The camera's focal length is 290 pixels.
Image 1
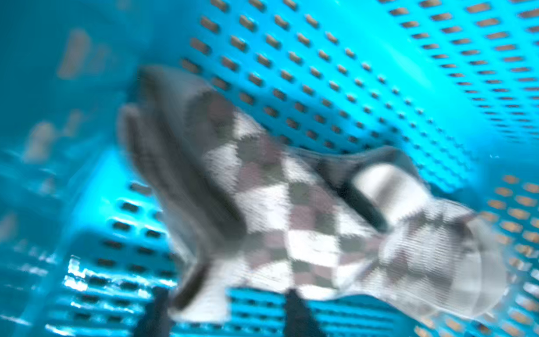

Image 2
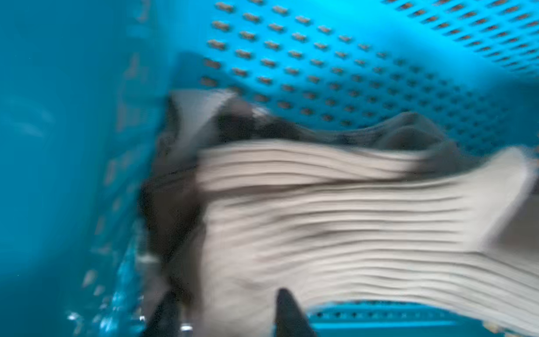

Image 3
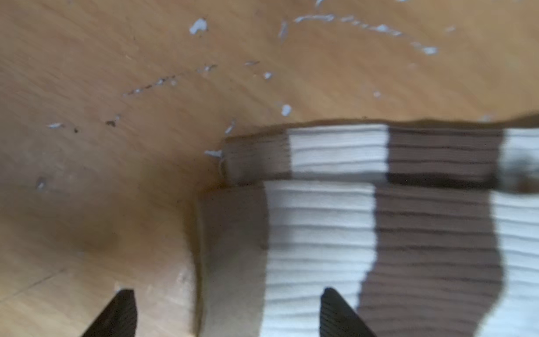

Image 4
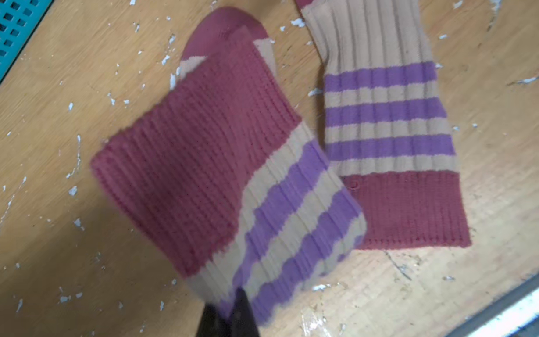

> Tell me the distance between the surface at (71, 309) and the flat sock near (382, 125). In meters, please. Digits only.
0.260
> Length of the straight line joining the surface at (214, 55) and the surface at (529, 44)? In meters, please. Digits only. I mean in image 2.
0.184
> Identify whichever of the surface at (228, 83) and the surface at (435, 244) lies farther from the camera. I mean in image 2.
surface at (435, 244)
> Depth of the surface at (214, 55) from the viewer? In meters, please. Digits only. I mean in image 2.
0.142
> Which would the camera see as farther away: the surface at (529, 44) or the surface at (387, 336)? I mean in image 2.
surface at (387, 336)
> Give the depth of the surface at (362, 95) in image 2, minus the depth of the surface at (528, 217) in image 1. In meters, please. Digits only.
-0.083
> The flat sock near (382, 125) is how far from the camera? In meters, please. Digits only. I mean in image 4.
0.194
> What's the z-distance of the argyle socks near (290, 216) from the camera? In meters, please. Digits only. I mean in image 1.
0.144
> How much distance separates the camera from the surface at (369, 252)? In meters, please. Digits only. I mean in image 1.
0.178
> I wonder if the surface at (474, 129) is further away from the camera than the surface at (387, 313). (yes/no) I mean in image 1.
no
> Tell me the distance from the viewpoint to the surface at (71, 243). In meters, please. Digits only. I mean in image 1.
0.120
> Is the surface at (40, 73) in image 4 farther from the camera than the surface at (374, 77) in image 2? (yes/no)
yes
